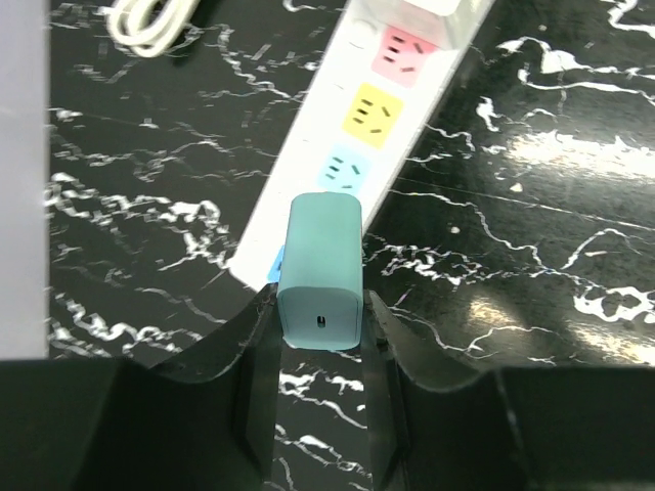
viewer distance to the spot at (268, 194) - 29.7cm
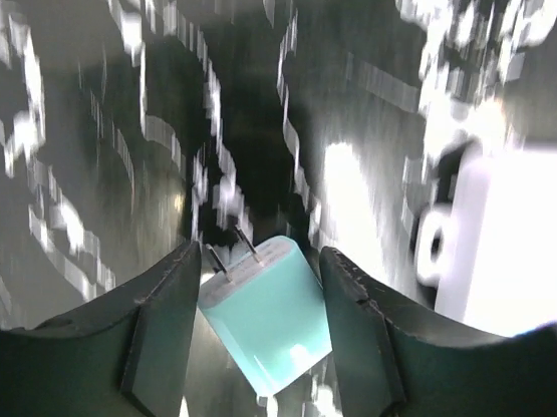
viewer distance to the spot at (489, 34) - 14.5cm
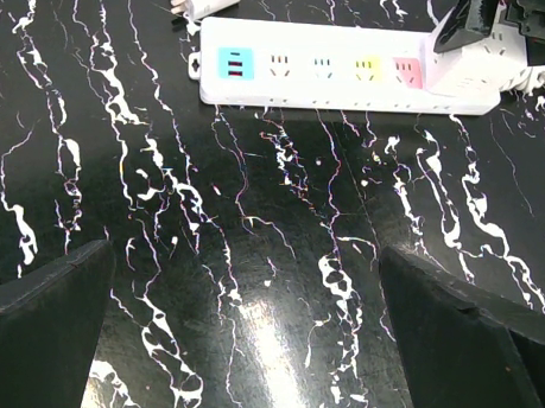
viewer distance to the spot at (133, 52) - 44.0cm
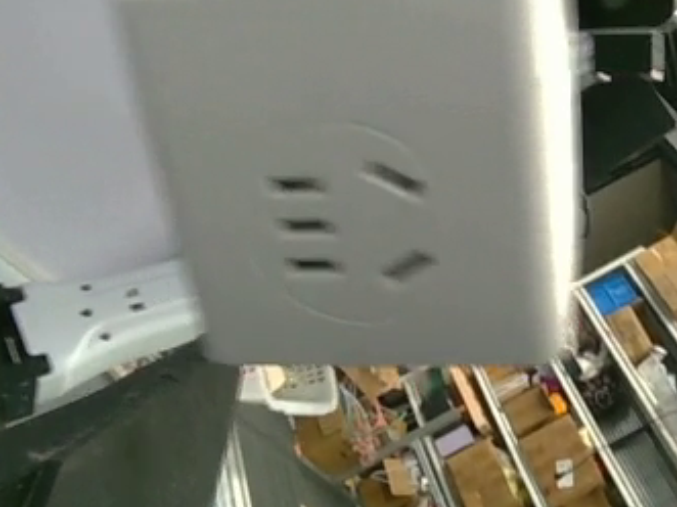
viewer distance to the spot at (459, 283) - 11.6cm
